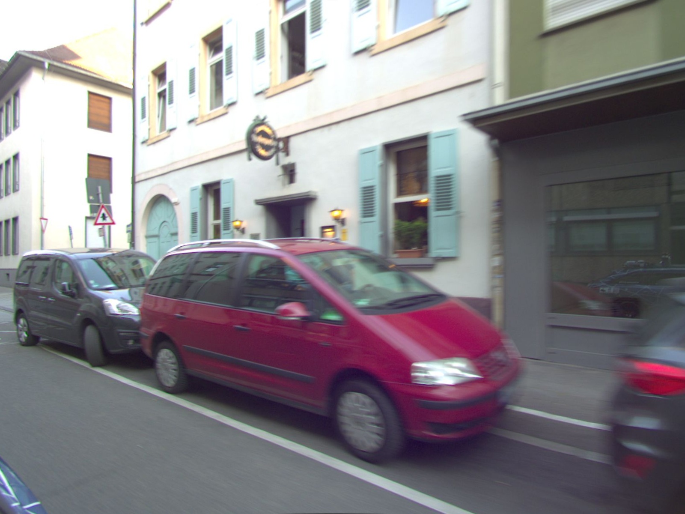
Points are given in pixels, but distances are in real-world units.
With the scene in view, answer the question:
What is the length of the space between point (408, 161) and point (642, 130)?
3689 mm

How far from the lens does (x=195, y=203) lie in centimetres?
1133

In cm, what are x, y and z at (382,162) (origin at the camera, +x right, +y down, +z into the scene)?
(71, -160, 751)

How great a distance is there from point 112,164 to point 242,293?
24708 millimetres

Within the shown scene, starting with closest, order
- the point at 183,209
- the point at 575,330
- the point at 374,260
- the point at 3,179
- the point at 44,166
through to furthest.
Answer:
the point at 374,260 < the point at 575,330 < the point at 183,209 < the point at 44,166 < the point at 3,179

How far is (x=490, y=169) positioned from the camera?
6320mm

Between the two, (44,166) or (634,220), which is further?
(44,166)

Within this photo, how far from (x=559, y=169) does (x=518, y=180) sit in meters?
0.52

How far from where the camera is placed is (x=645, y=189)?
30.8 ft

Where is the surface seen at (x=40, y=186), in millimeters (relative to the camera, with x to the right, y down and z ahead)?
(-15713, -3580, 21941)

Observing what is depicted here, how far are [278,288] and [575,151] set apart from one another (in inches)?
162

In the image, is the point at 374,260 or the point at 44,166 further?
the point at 44,166

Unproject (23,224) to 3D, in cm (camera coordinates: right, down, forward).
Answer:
(-1710, -169, 2259)

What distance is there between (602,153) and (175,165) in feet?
34.4

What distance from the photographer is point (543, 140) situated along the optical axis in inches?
230

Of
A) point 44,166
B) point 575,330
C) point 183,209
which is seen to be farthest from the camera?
point 44,166

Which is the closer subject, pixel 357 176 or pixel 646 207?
pixel 357 176

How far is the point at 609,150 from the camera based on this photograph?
529 centimetres

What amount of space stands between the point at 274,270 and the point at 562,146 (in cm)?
403

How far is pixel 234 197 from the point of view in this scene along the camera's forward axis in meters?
10.3

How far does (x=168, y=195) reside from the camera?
12.4 meters

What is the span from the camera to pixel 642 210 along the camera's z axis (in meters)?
9.44

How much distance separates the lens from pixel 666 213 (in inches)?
360
